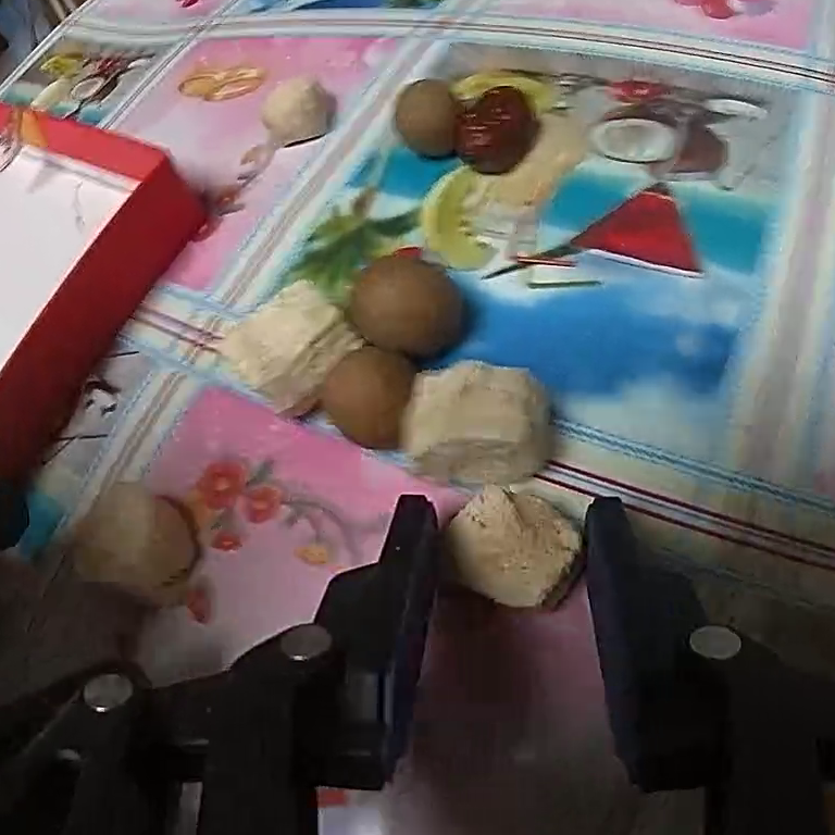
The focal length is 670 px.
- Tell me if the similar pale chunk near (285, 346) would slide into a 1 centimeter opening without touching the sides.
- No.
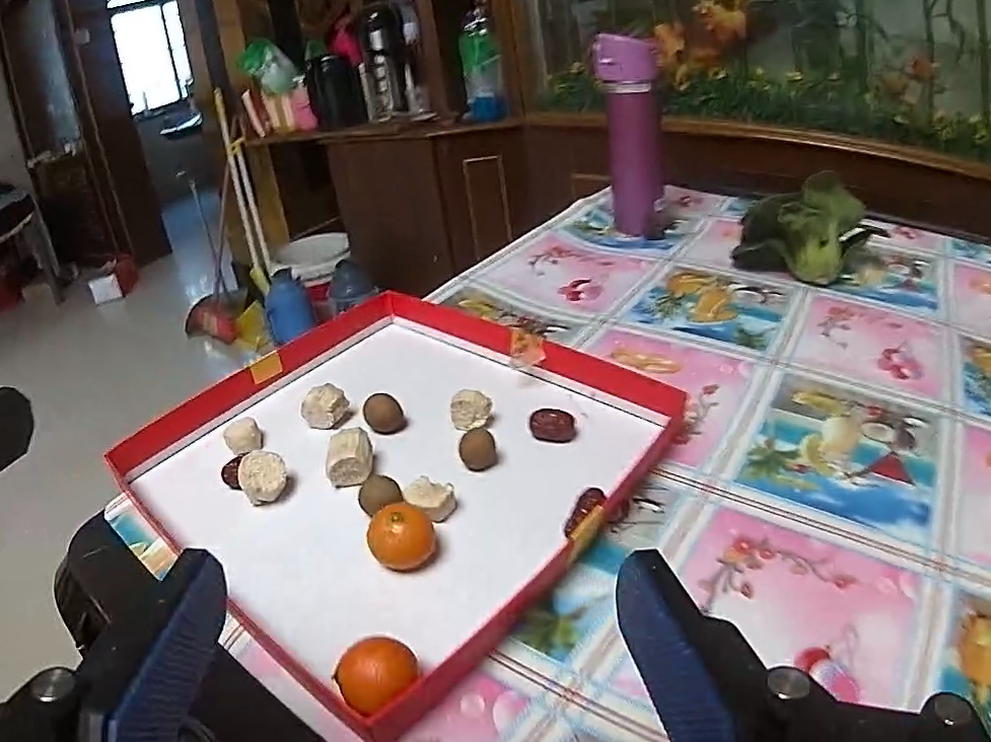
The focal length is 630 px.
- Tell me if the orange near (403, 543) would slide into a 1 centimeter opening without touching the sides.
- No.
